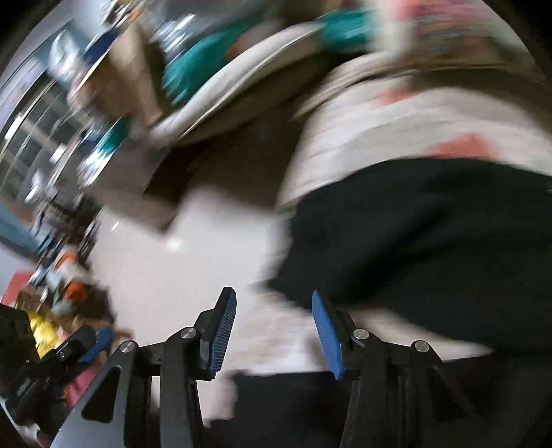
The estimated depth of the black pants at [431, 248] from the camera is 12.3 centimeters.
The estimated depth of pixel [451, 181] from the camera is 13.0 centimeters.
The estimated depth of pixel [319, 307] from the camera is 10.7 centimeters.
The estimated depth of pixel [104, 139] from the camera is 64.3 centimeters.
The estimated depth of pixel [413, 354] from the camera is 6.3 centimeters.
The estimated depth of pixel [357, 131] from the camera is 21.0 centimeters.
